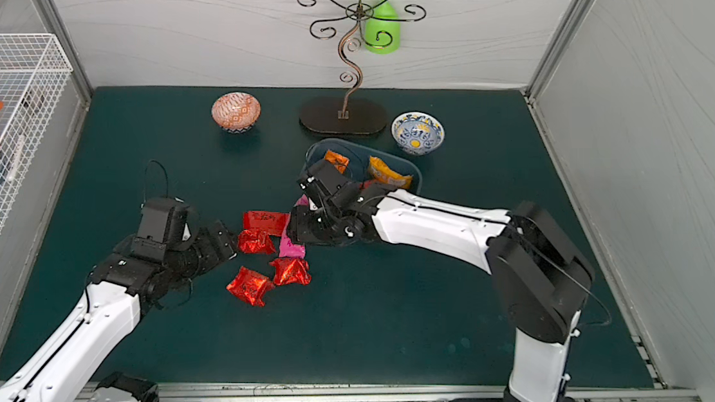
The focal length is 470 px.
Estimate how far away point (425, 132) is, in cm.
113.2
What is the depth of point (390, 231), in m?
0.64
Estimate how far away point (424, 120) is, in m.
1.13
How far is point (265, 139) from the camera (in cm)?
119.7
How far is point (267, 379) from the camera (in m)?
0.80
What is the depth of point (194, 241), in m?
0.76
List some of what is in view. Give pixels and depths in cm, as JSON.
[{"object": "orange and blue patterned bowl", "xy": [235, 111], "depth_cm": 117.7}, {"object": "blue yellow patterned small bowl", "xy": [421, 133], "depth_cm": 113.5}, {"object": "copper mug tree stand", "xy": [342, 116], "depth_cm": 117.1}]
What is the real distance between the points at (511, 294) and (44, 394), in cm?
47.5
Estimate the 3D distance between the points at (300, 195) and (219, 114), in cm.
31.7
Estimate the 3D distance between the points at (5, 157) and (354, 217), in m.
0.48
